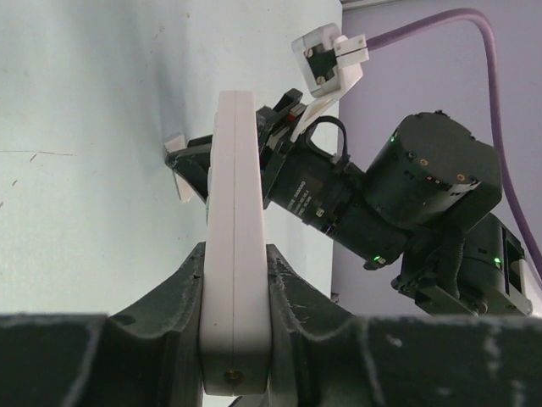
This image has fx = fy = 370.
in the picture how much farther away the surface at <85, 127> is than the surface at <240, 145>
From the viewpoint, the surface at <85, 127> is farther than the surface at <240, 145> by approximately 97 millimetres.
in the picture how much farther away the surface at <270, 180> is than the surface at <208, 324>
From the viewpoint, the surface at <270, 180> is farther than the surface at <208, 324> by approximately 179 millimetres.
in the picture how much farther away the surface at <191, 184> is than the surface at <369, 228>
From the viewpoint, the surface at <191, 184> is farther than the surface at <369, 228> by approximately 51 millimetres.
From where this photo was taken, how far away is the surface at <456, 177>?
The surface at <456, 177> lies at roughly 215 millimetres from the camera.
